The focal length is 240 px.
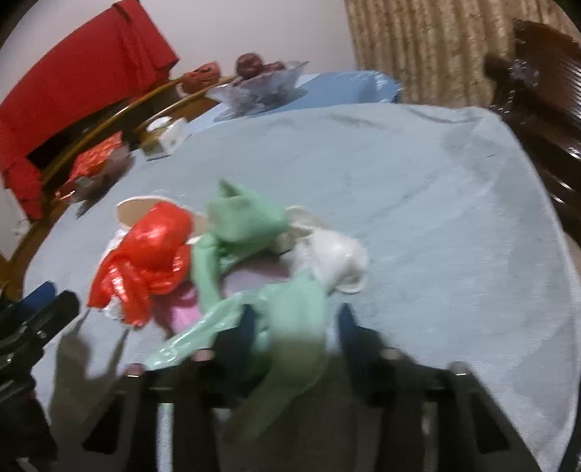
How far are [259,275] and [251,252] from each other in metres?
0.016

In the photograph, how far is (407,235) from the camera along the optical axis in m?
0.150

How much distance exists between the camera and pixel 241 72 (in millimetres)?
476

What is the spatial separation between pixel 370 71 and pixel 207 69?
0.920 meters

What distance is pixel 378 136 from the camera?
25.0 centimetres

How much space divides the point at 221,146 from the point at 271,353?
14.30 inches

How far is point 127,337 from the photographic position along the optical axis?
152 millimetres

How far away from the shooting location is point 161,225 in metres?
0.126

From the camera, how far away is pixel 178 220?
13.4cm

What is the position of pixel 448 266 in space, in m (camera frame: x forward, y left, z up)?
(0.124, -0.098, -0.018)

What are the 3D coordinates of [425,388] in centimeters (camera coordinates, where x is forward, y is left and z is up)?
(5.7, -4.5, -5.0)

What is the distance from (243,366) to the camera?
78mm

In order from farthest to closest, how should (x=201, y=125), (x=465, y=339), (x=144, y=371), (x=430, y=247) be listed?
(x=201, y=125), (x=430, y=247), (x=465, y=339), (x=144, y=371)

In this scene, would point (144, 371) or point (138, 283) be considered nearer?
point (144, 371)

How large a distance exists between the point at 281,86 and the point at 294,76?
0.147 feet

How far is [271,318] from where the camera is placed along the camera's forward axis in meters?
0.098

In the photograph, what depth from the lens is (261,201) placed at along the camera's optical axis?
114 millimetres

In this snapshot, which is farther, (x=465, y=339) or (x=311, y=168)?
(x=311, y=168)

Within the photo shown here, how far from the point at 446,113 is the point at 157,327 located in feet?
1.319

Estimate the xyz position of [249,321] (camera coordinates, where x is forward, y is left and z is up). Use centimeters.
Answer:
(9.8, 1.8, -3.7)

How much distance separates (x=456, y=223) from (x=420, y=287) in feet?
0.208

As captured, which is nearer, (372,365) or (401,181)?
(372,365)

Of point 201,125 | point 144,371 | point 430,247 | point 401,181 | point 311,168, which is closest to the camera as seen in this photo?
point 144,371
